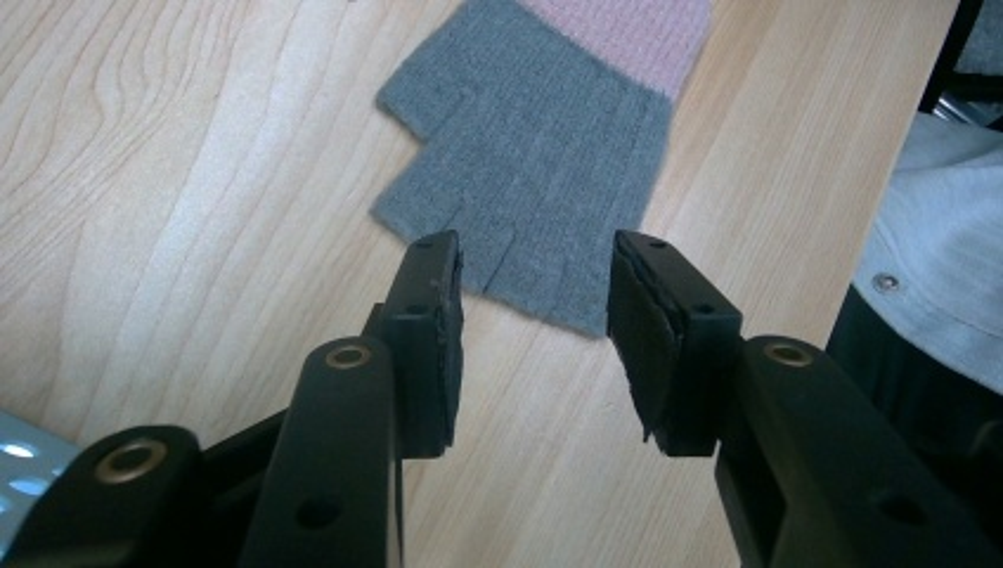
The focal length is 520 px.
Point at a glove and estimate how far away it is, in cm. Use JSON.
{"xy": [533, 93], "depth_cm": 19.5}
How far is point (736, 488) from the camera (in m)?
0.071
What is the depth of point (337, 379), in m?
0.071
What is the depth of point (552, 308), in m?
0.187
